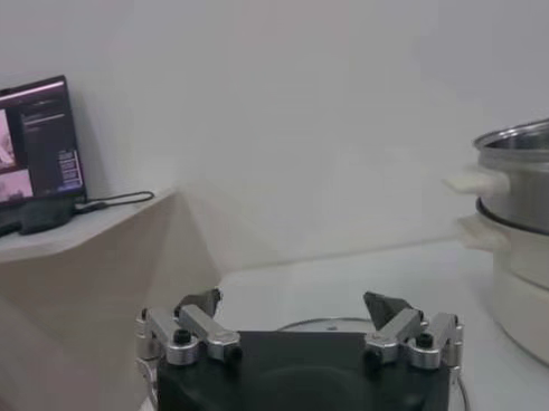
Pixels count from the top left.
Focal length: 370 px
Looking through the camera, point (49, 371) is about 90.4cm away.
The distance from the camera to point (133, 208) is 58.8cm.
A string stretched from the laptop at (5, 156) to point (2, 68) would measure 18.8cm.
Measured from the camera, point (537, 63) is 65.0cm away.
